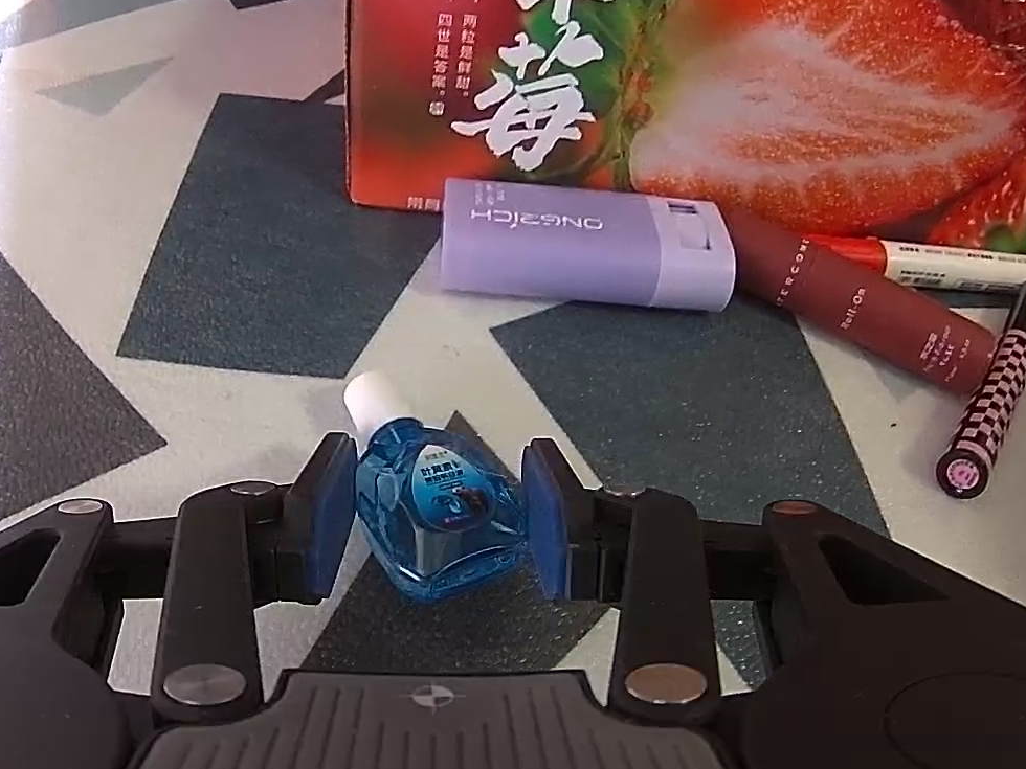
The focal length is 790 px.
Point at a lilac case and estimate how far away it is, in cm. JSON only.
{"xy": [584, 249], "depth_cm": 22.2}
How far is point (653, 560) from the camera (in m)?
0.08
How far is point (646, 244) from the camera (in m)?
0.22
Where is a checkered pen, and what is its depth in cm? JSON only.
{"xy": [993, 400], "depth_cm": 19.3}
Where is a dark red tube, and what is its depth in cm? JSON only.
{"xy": [868, 312], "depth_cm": 21.9}
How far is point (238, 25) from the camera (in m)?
0.37
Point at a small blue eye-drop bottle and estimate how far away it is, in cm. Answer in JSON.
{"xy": [435, 521], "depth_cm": 13.4}
